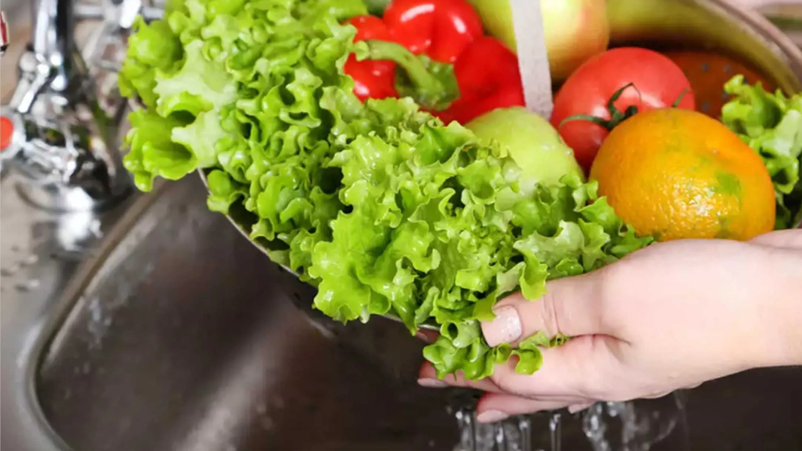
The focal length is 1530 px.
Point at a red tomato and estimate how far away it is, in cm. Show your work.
Location: (604, 84)
Endpoints: (555, 126), (675, 63)
Size in pixels = √((675 - 555)² + (126 - 63)²) = 136 px
Real size ≈ 6.1 cm
Distance = focal length × real size / size in pixels = 1530 × 6.1 / 136 = 68.6 cm
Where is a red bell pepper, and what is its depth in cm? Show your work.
Location: (432, 58)
Endpoints: (348, 22), (521, 86)
Size in pixels = √((521 - 348)² + (86 - 22)²) = 184 px
Real size ≈ 8.8 cm
Distance = focal length × real size / size in pixels = 1530 × 8.8 / 184 = 73.2 cm
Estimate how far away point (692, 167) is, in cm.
61.8
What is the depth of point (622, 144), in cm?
63.8
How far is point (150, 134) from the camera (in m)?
0.647
